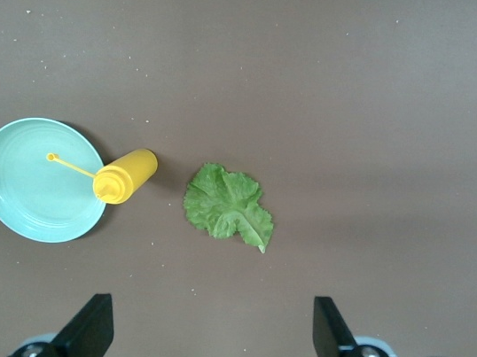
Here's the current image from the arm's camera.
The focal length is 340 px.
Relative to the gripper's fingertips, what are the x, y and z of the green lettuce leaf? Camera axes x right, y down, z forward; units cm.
-0.9, -1.9, 38.3
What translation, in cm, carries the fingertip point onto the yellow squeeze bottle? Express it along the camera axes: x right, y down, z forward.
-12.3, -6.2, 24.3
